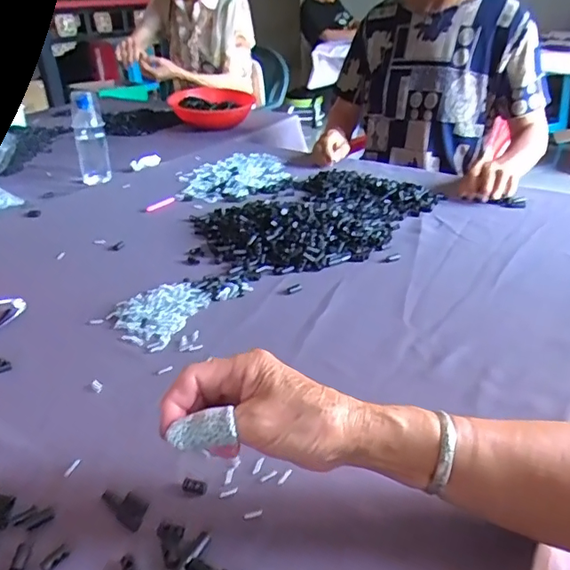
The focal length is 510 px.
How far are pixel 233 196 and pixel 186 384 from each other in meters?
0.646

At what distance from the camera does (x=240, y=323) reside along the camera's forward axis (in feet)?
1.916

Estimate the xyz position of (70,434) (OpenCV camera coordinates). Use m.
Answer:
(-0.188, 0.131, 0.445)

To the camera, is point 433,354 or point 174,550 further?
point 433,354

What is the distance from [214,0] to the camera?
151.1cm

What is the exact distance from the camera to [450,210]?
33.87 inches

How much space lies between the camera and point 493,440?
1.066 ft

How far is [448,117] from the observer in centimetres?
105.8

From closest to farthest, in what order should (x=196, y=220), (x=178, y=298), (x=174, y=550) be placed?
(x=174, y=550)
(x=178, y=298)
(x=196, y=220)

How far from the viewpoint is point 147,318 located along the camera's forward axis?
0.585 meters

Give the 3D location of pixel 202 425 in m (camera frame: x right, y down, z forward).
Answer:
(-0.051, 0.087, 0.315)

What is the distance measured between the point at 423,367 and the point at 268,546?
0.251m

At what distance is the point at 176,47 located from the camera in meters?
1.672

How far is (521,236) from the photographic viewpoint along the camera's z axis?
0.773 meters

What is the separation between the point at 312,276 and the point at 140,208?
38.8cm

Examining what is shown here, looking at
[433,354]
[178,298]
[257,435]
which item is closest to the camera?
[257,435]

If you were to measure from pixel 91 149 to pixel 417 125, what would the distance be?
695 millimetres

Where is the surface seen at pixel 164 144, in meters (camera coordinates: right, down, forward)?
(-0.298, -0.348, 1.255)

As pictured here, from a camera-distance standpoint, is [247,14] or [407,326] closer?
[407,326]

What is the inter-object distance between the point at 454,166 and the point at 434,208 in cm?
31.0

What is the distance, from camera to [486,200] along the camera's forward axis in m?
0.885

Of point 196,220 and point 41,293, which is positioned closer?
point 41,293

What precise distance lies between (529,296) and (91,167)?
0.893 meters
